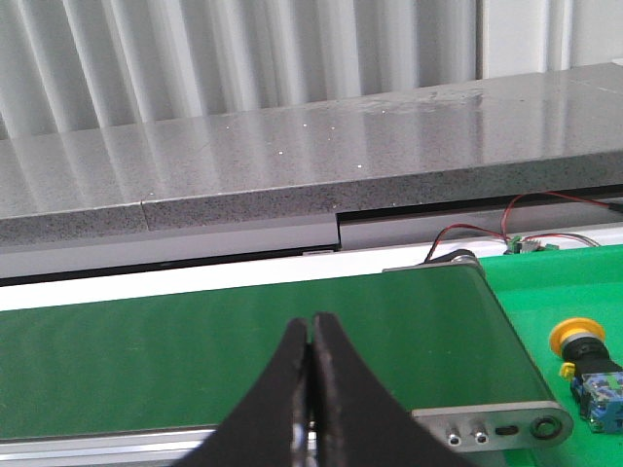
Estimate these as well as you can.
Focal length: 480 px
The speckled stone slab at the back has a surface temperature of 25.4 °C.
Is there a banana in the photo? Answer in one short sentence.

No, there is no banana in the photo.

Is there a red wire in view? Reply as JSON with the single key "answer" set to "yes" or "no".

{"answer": "yes"}

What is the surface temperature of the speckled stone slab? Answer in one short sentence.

The slab's surface temperature is 25.4 °C.

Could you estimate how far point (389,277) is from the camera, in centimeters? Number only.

38.6

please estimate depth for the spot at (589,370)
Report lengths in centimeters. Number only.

32.2

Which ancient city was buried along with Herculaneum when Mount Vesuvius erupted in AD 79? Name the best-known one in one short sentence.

The best-known city buried by that eruption was Pompeii.

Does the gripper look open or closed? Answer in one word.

Closed

